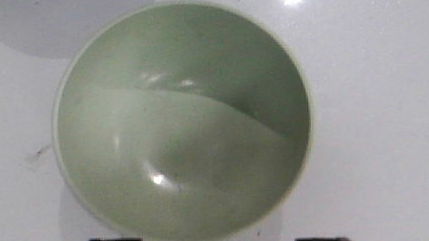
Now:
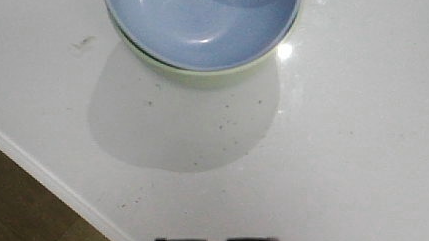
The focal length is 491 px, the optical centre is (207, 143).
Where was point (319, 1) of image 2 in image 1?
[332, 89]
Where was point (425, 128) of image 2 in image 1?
out of view
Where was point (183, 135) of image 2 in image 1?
out of view
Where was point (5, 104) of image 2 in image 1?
out of view
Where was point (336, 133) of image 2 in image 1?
out of view
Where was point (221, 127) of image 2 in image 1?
out of view
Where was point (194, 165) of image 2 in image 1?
out of view
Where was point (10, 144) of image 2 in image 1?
out of view
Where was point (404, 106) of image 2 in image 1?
out of view
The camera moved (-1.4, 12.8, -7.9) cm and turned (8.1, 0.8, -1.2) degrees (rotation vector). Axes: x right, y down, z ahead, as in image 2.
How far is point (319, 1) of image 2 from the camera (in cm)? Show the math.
In image 1: (332, 89)
Lens distortion: small
Without the rotation = (332, 89) rotated by (-8.1, -0.8, 1.2) degrees = (324, 161)
Shift in y = 161 − 1 = 160 px
Pixels from centre = 161 − 143 = 18 px
Depth = (focal length × move down − pixels from centre × move ahead) / shift = (491 × 12.8 − 18 × (-7.9)) / 160 = (6284.8 − (-142.2)) / 160 = 6427 / 160 = 40.2 cm
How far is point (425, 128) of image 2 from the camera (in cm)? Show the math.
In image 1: out of view, so can't triangulate
Depth by eye ≈ 36.3 cm
